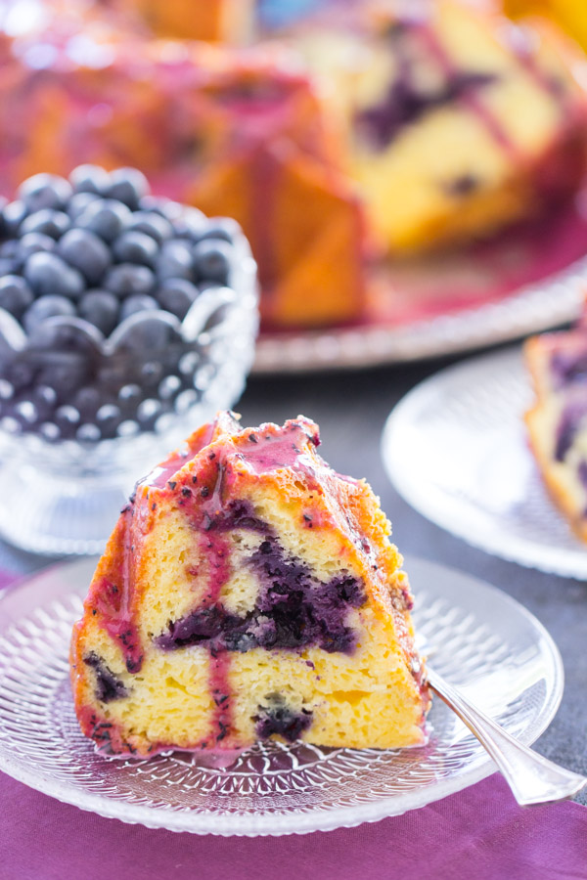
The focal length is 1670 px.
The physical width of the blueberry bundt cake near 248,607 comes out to 88 mm.
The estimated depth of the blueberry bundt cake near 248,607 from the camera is 433 mm.
